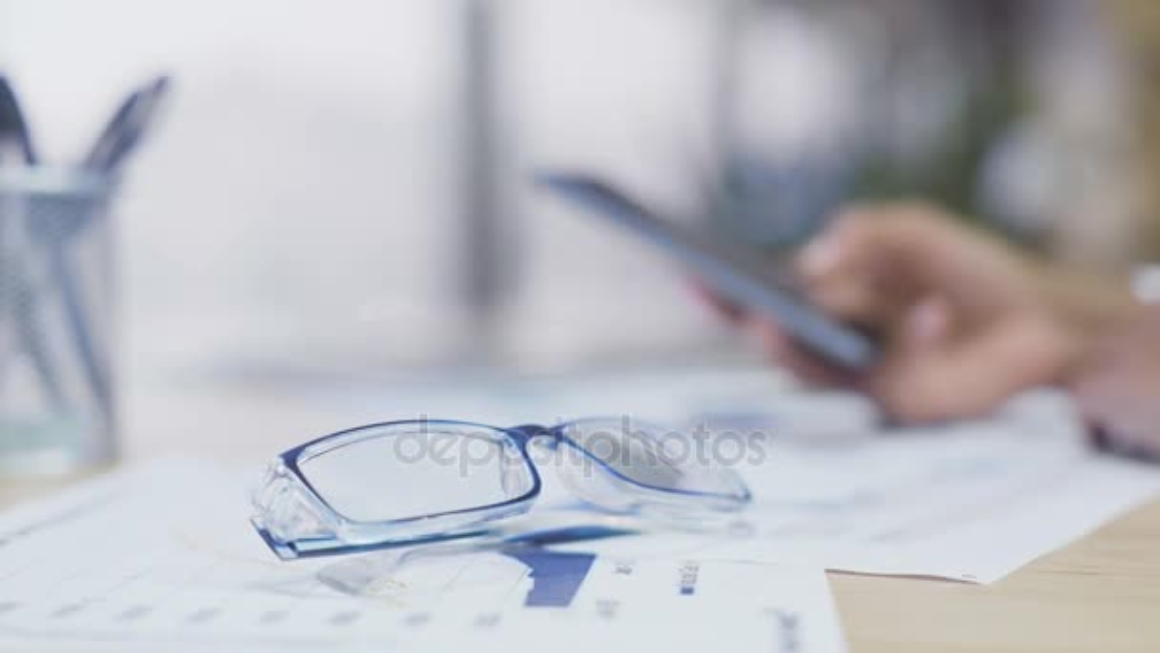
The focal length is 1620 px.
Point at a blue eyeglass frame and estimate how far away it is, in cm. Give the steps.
Location: (346, 535)
Edge pixels: (254, 505), (743, 482)
Size in pixels = √((743 − 254)² + (505 − 482)²) = 490 px
True size ≈ 12.8 cm
Distance from the camera = focal length × true size / size in pixels = 1620 × 12.8 / 490 = 42.3 cm
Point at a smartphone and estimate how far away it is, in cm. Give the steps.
Location: (724, 272)
Edge pixels: (540, 172), (876, 359)
Size in pixels = √((876 − 540)² + (359 − 172)²) = 385 px
True size ≈ 15.7 cm
Distance from the camera = focal length × true size / size in pixels = 1620 × 15.7 / 385 = 66.1 cm
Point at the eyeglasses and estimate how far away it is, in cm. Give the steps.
Location: (476, 480)
Edge pixels: (254, 499), (735, 472)
Size in pixels = √((735 − 254)² + (499 − 472)²) = 482 px
True size ≈ 13.2 cm
Distance from the camera = focal length × true size / size in pixels = 1620 × 13.2 / 482 = 44.4 cm
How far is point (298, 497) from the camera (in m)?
0.424
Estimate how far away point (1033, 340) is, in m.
0.700
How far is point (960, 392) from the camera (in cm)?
69.5
